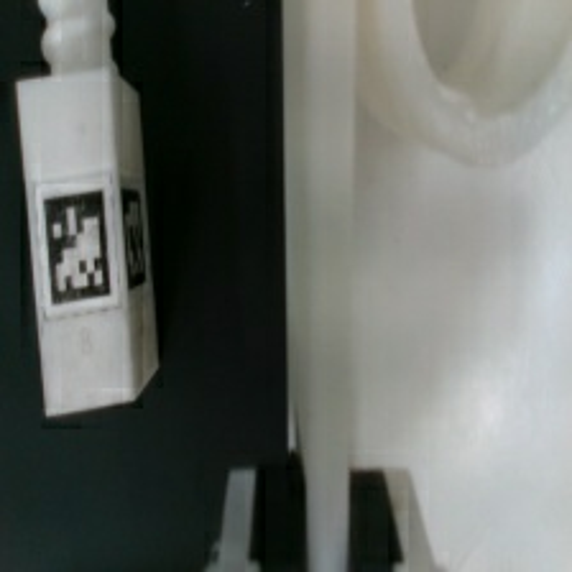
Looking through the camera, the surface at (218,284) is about 16.7 centimetres away.
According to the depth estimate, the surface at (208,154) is 16.4 centimetres from the camera.
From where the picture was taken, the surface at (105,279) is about 13.5 centimetres away.
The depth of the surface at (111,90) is 13.3 centimetres.
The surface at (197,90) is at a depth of 16.2 centimetres.
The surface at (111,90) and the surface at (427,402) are 11.7 centimetres apart.
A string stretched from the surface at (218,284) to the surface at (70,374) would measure 5.6 centimetres.
